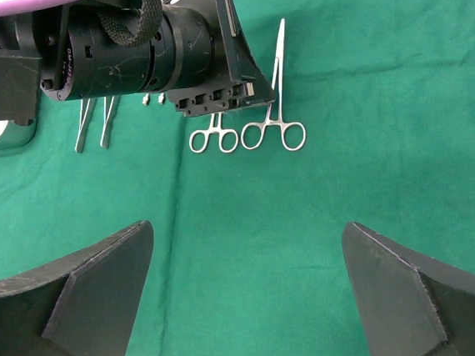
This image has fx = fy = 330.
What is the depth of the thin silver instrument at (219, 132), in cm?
37.4
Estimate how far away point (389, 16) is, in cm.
31.4
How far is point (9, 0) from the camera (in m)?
0.131
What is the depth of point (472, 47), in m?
0.284
